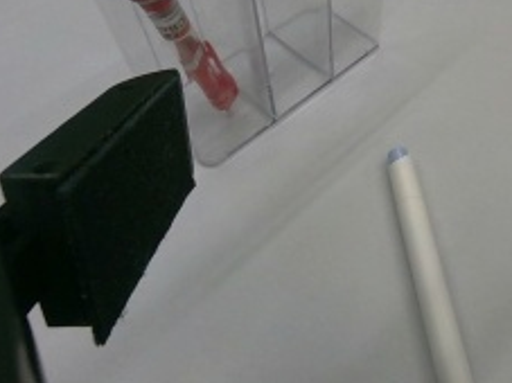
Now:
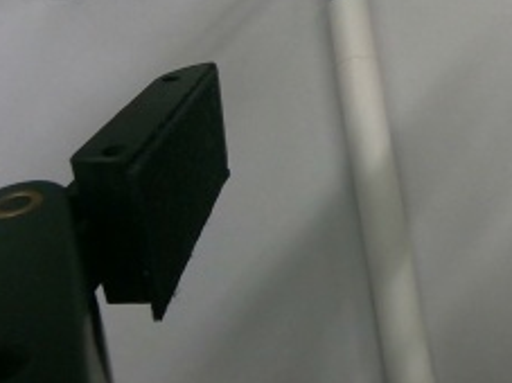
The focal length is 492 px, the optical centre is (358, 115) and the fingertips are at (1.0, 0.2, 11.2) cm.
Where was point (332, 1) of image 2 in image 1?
[391, 164]
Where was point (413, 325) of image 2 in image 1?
out of view
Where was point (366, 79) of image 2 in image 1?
[419, 211]
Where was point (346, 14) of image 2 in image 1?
[401, 171]
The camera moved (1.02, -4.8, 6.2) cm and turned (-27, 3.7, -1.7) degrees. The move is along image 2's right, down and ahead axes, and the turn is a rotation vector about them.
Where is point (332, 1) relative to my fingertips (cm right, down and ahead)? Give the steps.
Match in image 1: (391, 164)
Lens distortion: small
Without the rotation = (391, 164) rotated by (27, -3.7, 1.7) degrees = (362, -76)
Parallax in y = -76 − 1 = -77 px
Pixels from centre = -76 − 115 = -191 px
Depth = (focal length × move down − pixels from centre × move ahead) ÷ parallax = (492 × (-4.8) − (-191) × 6.2) ÷ (-77) = (-2361.6 − (-1184.2)) ÷ (-77) = -1177.4 ÷ (-77) = 15.3 cm
Right of the camera = (x − centre x) × depth ÷ focal length = (332 − 358) × 15.3 ÷ 492 = -0.8 cm
Down from the camera = (y − centre y) × depth ÷ focal length = (1 − 115) × 15.3 ÷ 492 = -3.5 cm
From the fingertips = (right, down, depth) − fingertips = (-0.8, -3.5, 15.3) − (1.0, 0.2, 11.2) = (-1.8, -3.7, 4.1) cm
If I closed now, would that point be between the fingertips? no
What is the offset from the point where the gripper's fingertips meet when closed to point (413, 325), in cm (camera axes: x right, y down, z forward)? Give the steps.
Match in image 1: out of view, so can't triangulate
Depth by eye ≈ 13.6 cm
Right of the camera = (x − centre x) × depth ÷ focal length = (413 − 358) × 13.6 ÷ 492 = 1.5 cm
Down from the camera = (y − centre y) × depth ÷ focal length = (325 − 115) × 13.6 ÷ 492 = 5.8 cm
From the fingertips = (right, down, depth) − fingertips = (1.5, 5.8, 13.6) − (1.0, 0.2, 11.2) = (0.5, 5.6, 2.4) cm
If I closed now, would that point be between the fingertips? no
